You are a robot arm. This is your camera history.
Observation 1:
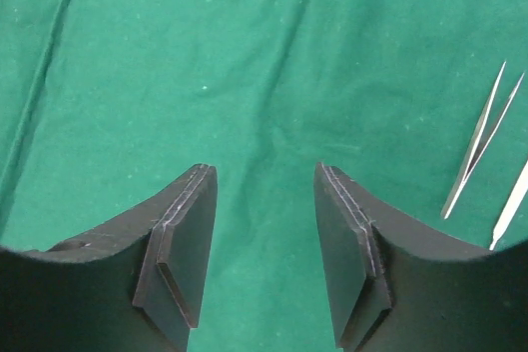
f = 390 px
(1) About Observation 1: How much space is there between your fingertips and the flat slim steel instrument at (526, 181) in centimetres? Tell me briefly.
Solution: Looks like 27 centimeters.
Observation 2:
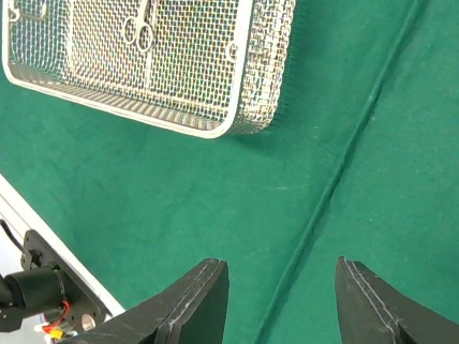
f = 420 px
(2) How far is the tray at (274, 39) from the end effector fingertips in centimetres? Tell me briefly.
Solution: Something like 22 centimeters.
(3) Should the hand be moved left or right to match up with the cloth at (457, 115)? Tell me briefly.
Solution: Right, I think.
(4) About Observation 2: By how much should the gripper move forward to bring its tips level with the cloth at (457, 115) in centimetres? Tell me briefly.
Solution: About 15 centimeters.
